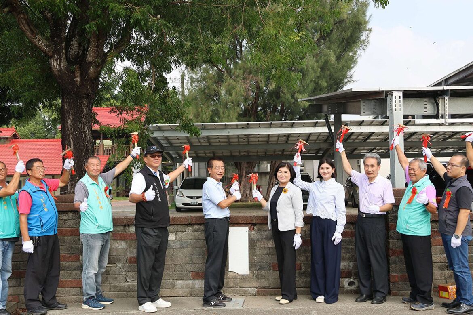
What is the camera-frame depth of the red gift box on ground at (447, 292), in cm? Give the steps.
Opposite edges: (438, 291), (455, 291)
Physical size across the view ≈ 22.0 cm
Size in pixels = 455 - 438 = 17 px
Focal length ≈ 470 px
Distance = focal length · physical size / size in pixels = 470 · 22.0 / 17 = 608.2 cm
